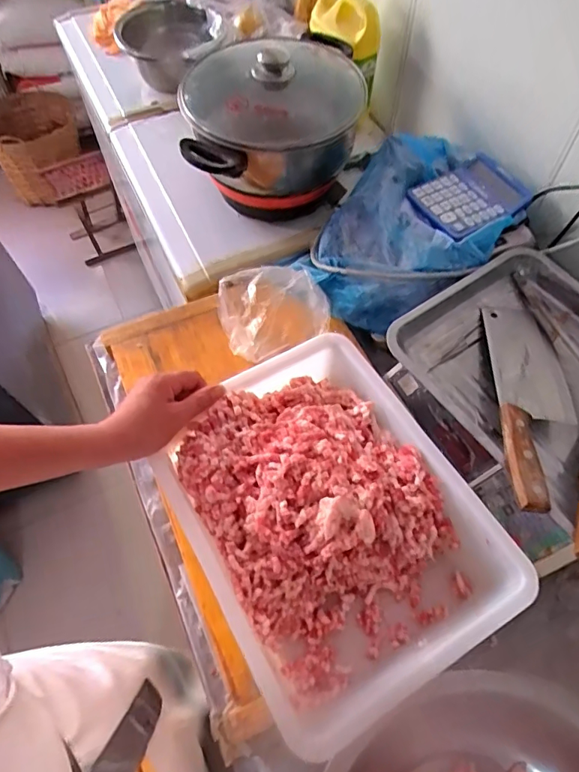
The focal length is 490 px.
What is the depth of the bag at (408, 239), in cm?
76.5
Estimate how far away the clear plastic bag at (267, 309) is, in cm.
73.3
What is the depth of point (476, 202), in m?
0.710
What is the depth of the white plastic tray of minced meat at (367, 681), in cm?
55.9
